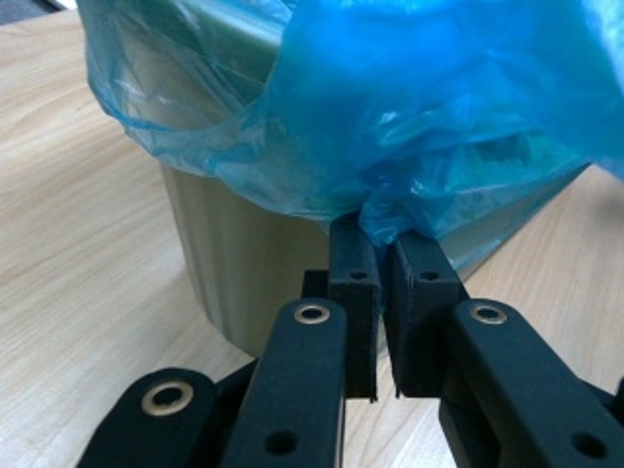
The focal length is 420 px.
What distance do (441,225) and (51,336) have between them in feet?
0.753

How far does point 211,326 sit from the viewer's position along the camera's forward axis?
0.835 ft

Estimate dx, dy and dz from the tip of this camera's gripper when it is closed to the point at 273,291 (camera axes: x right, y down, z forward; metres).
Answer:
(-0.032, 0.017, 0.070)

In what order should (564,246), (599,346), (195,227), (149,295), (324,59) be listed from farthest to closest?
(564,246) → (599,346) → (149,295) → (195,227) → (324,59)

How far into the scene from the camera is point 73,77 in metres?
0.381

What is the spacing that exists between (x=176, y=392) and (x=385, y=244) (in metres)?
0.055

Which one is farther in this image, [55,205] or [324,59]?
[55,205]

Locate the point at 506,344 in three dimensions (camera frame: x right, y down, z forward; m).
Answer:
(0.030, 0.017, 0.064)

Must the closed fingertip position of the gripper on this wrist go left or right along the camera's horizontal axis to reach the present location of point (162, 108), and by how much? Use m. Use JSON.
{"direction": "left", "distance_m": 0.049}

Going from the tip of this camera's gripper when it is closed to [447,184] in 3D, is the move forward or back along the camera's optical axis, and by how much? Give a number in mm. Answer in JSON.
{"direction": "back", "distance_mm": 25}

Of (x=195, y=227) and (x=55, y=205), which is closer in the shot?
(x=195, y=227)

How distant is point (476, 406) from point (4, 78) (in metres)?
0.437

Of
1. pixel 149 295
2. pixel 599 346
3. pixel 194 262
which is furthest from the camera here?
pixel 599 346

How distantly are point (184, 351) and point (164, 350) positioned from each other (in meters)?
0.011

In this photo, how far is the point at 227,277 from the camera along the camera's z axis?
0.622ft

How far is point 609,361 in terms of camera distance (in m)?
0.284

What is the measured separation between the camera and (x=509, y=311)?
2.86 inches

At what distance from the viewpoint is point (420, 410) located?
0.243 meters

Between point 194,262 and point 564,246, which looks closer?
point 194,262

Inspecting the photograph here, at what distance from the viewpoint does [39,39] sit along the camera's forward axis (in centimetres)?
40.8

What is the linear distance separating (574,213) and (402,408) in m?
0.264

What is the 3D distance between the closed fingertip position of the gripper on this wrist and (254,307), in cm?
9.8

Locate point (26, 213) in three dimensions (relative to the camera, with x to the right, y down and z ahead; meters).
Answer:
(-0.185, -0.013, 0.284)

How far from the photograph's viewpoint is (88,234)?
0.281m

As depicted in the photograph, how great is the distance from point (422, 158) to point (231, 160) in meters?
0.042

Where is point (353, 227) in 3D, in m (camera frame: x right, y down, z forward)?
(0.010, -0.002, 0.100)

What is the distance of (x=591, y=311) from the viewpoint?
0.310 meters
